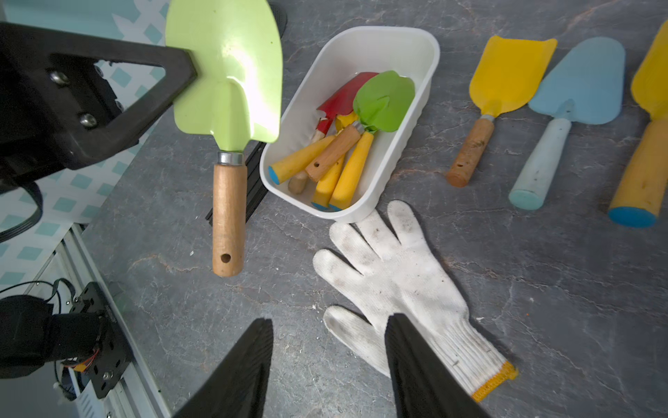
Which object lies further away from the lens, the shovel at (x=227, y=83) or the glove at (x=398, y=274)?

The glove

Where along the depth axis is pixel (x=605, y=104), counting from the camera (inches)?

9.4 in

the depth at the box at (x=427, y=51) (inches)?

11.2 in

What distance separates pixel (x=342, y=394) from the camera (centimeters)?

24.8 cm

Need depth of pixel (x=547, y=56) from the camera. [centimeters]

26.1 cm

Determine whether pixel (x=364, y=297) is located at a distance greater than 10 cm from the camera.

Yes

